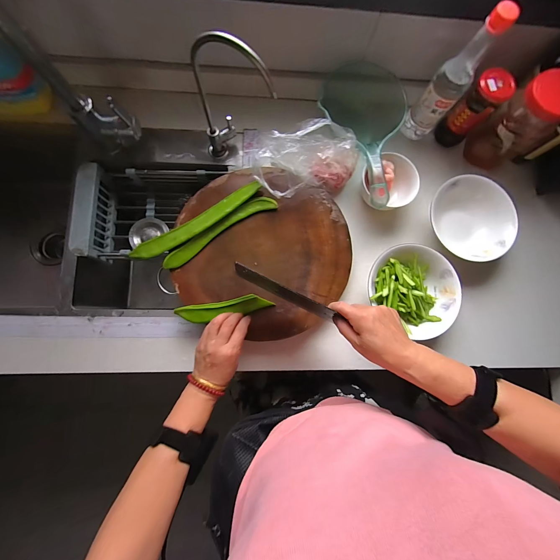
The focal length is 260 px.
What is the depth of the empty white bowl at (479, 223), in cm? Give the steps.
Edge pixels: (429, 217), (518, 217)
True size ≈ 18.0 cm
Size in the image = 518 − 429 = 89 px
Depth = focal length × true size / size in the image = 260 × 18.0 / 89 = 52.6 cm
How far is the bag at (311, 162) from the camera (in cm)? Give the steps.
Edge pixels: (252, 156), (358, 156)
True size ≈ 19.5 cm
Size in the image = 358 − 252 = 106 px
Depth = focal length × true size / size in the image = 260 × 19.5 / 106 = 47.8 cm
